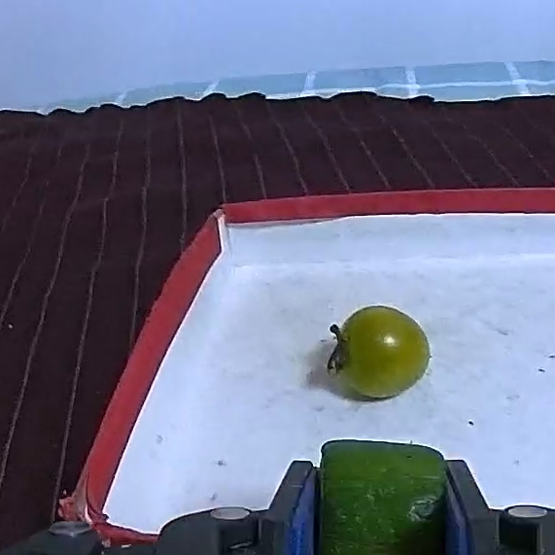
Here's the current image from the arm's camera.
Input: which is deeper the small green tomato located at [381, 353] or the dark green cylindrical fruit chunk located at [381, 493]
Output: small green tomato
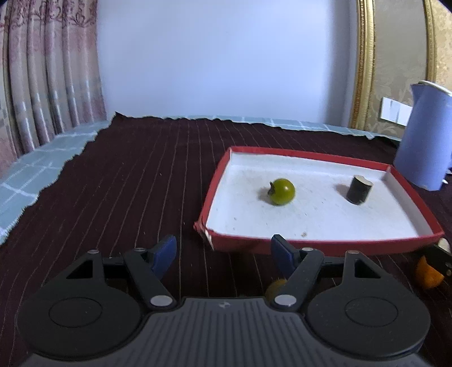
Input: which is deeper the green tomato located at [281, 192] or the dark striped cloth located at [137, 185]
Output: dark striped cloth
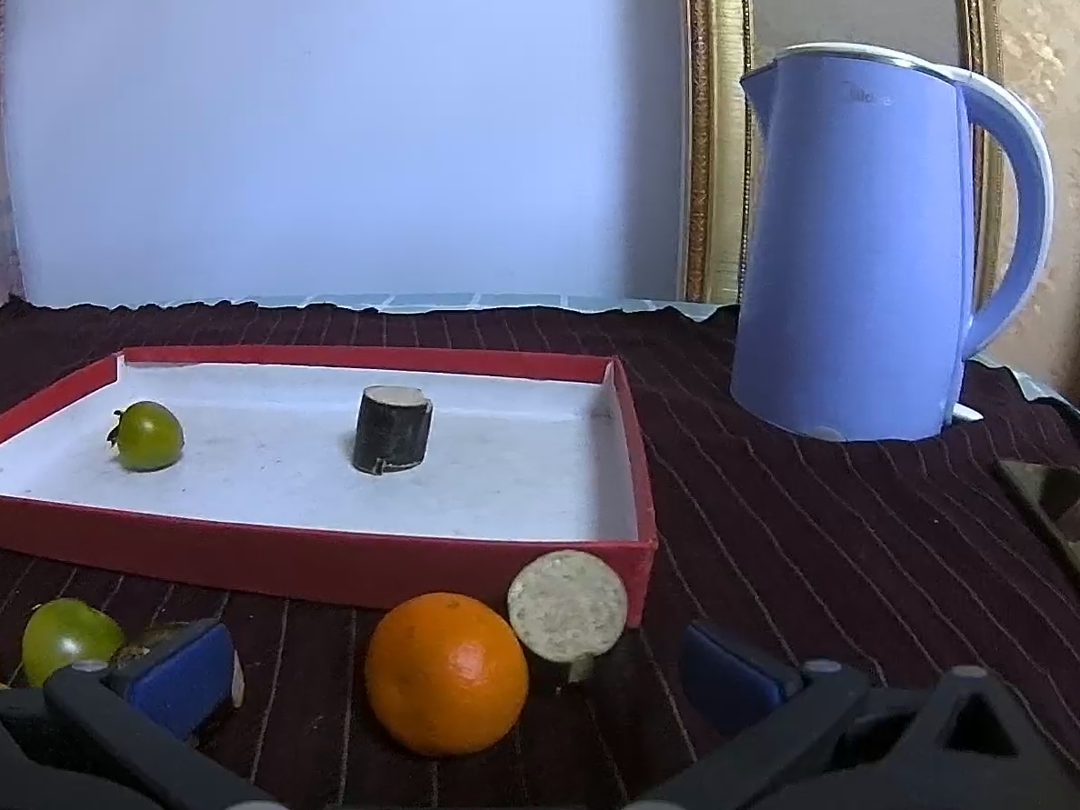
Input: which is deeper the orange located at [445, 672] or the dark cylindrical chunk located at [390, 438]
Output: dark cylindrical chunk
